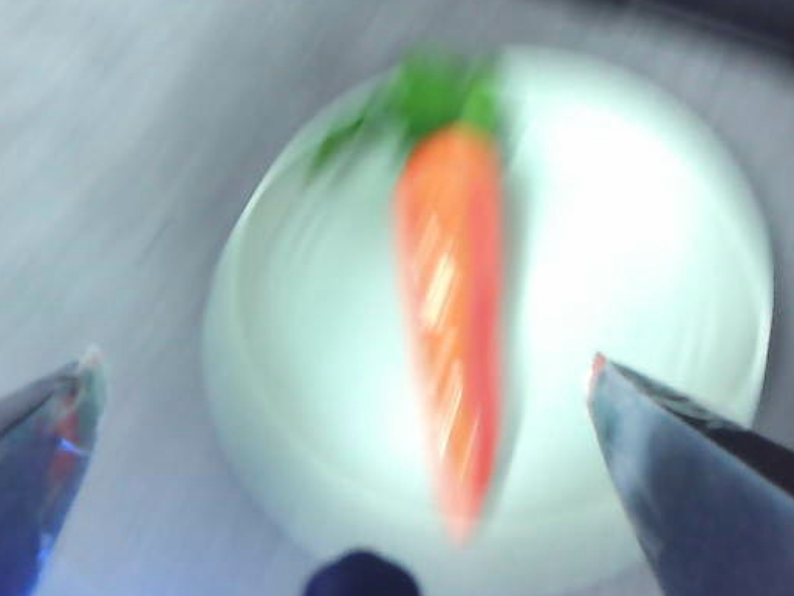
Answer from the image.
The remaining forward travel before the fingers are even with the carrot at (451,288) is 0.106 metres.
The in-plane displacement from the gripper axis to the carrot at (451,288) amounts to 0.035 metres right and 0.033 metres down.
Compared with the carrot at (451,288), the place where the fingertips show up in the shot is lower.
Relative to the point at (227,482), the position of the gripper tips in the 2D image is higher.
